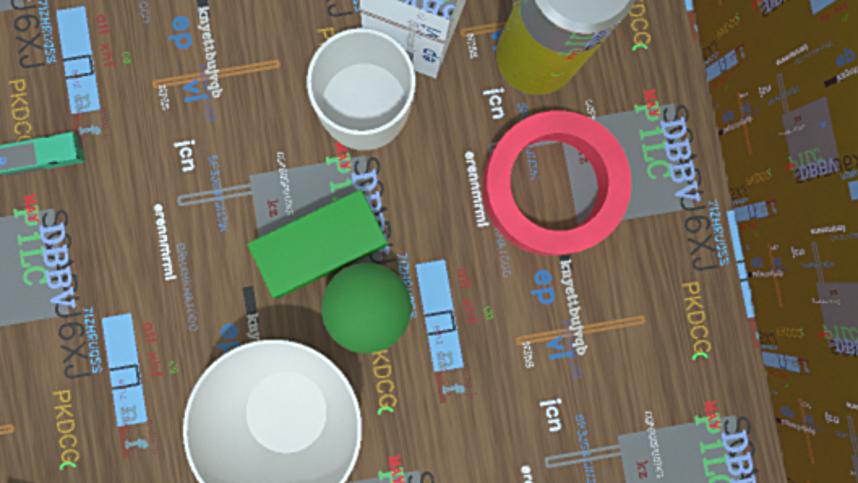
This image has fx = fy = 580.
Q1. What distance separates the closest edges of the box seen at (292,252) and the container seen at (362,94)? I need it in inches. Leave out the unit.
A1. 1.3

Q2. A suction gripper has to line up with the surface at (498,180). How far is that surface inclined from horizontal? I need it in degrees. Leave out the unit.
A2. 0

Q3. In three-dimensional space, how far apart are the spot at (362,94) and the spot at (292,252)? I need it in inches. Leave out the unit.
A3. 5.5

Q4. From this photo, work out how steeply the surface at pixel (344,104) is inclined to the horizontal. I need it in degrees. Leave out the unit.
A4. 0

